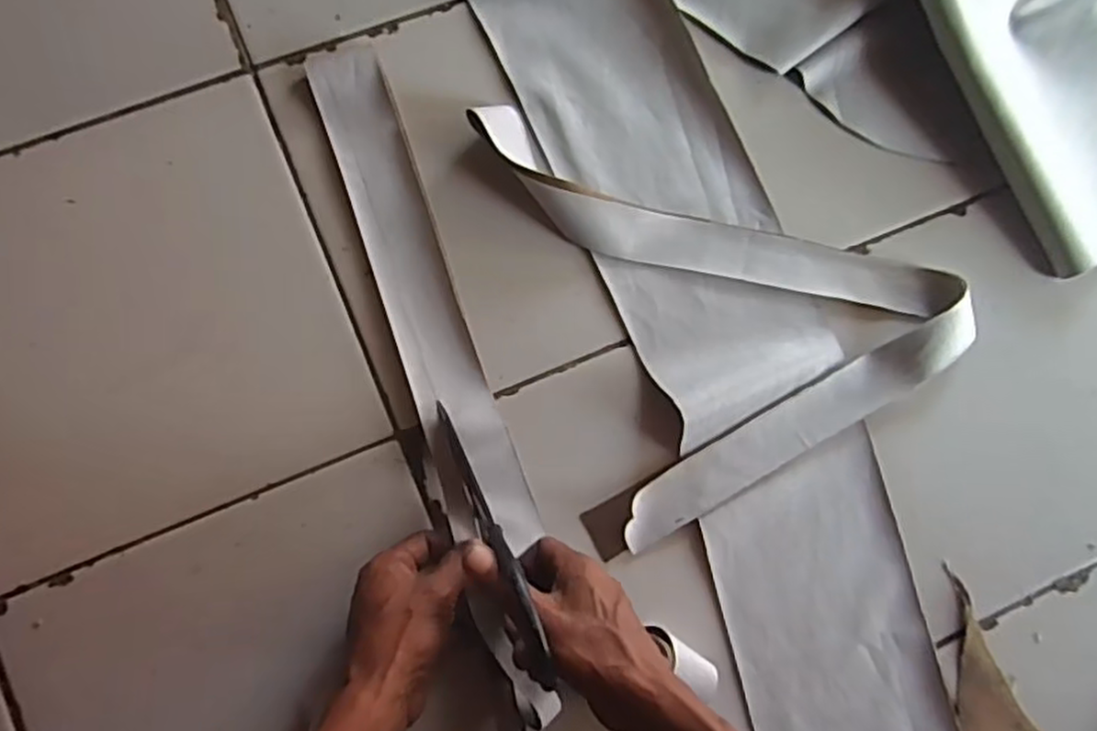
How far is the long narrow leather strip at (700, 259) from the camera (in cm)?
55.8
